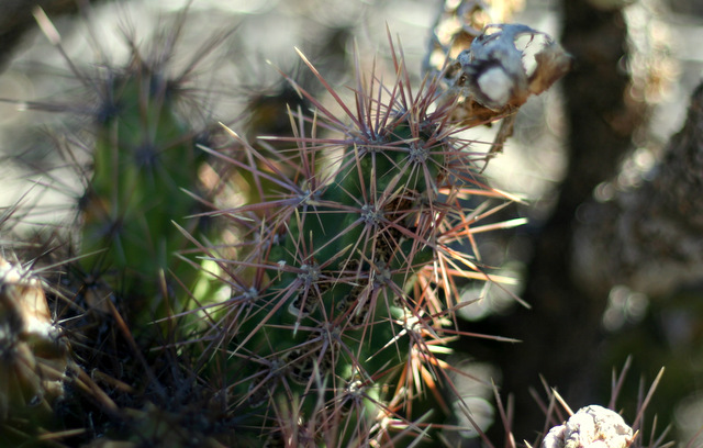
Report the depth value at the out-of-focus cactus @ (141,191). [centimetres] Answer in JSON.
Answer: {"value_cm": 31}
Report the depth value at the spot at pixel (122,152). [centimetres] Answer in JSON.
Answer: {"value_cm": 31}
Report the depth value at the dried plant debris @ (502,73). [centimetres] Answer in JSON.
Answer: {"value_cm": 23}
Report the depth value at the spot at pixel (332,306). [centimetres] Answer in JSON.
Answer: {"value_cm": 25}
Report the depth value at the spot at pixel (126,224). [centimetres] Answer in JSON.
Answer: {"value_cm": 30}
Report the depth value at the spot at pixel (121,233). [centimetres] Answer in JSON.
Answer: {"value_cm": 30}
